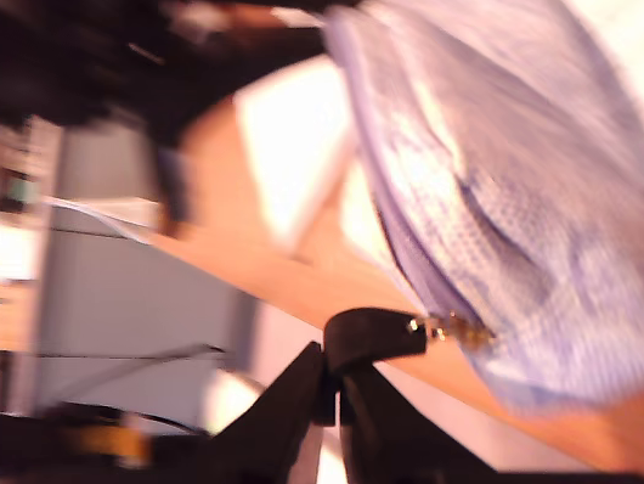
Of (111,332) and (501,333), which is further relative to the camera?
(111,332)

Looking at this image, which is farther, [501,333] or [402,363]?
[402,363]

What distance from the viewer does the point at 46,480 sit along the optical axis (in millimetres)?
56

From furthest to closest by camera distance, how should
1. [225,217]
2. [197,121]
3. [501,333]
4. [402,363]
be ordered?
[225,217] > [402,363] > [197,121] > [501,333]

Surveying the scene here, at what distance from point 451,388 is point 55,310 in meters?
2.149

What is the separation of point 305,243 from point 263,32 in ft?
0.847

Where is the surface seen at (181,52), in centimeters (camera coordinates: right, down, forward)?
(-4.7, -6.3, 18.3)

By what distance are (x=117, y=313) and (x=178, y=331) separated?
247mm

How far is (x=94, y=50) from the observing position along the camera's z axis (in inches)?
6.94

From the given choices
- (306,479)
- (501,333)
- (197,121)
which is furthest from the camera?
(197,121)

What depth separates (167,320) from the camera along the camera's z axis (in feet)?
7.352

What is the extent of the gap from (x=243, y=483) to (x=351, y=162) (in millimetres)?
345

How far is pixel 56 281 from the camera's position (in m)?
2.108

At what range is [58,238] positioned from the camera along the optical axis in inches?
82.17

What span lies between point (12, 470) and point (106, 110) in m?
0.308

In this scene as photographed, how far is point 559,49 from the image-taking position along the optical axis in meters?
0.228

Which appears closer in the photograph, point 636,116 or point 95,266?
point 636,116

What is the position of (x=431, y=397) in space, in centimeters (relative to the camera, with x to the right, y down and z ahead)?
(5.8, 8.1, 28.9)

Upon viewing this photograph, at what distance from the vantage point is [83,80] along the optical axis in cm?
18.1

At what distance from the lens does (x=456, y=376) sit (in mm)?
274

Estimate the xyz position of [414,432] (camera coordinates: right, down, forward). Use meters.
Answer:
(0.015, 0.031, 0.089)

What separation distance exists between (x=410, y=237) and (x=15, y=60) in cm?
13.9

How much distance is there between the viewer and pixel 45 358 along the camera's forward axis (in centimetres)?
211.6
